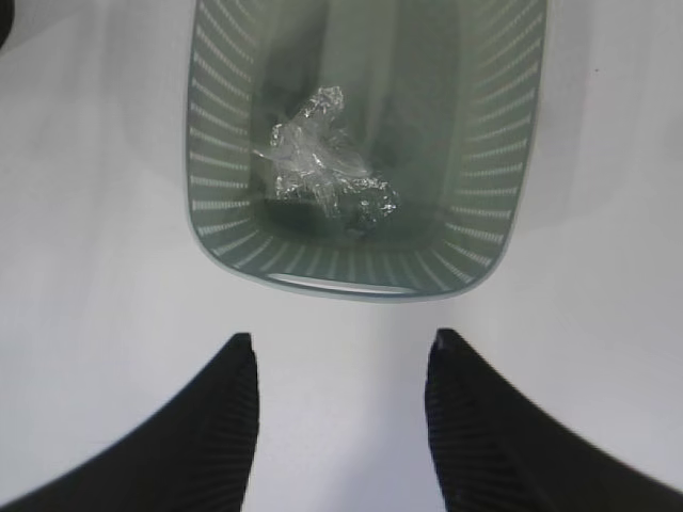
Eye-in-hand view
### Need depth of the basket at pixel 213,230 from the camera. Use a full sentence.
The basket at pixel 213,230 lies at roughly 25.2 cm from the camera.

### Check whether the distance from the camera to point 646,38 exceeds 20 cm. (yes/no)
yes

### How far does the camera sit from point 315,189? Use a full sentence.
Point 315,189 lies at roughly 30.6 cm from the camera.

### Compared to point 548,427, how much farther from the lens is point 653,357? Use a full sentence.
Taking point 548,427 as the reference, point 653,357 is farther away by 24.8 cm.

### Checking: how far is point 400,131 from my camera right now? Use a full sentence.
Measured from the camera, point 400,131 is 32.4 cm away.

